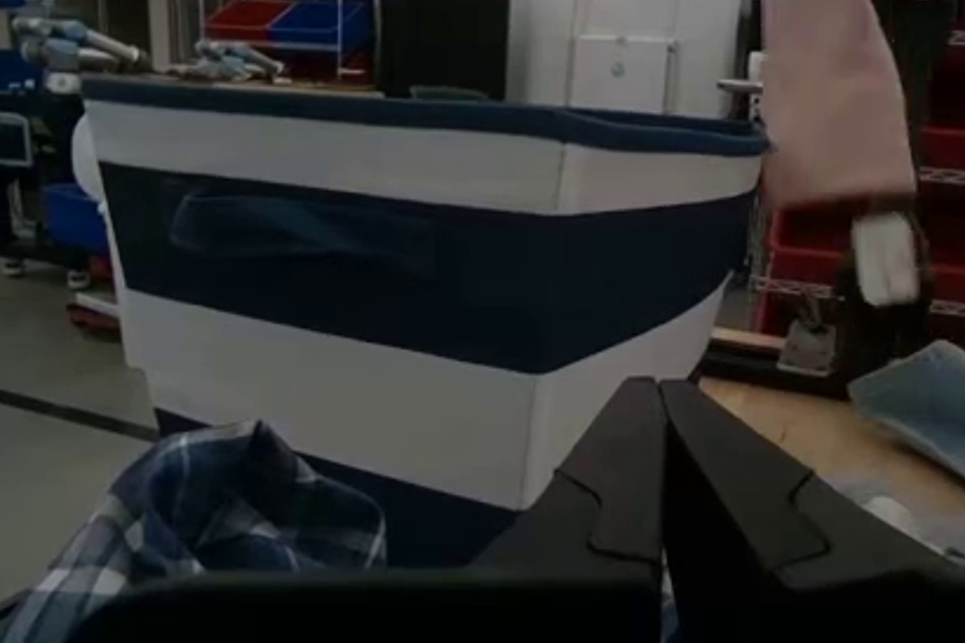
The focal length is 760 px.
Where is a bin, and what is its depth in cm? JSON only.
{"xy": [416, 266], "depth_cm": 28.7}
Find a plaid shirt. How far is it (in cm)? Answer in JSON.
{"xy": [219, 503], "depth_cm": 19.0}
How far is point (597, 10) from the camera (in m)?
3.76
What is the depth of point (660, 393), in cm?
10.0
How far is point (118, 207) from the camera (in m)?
0.32
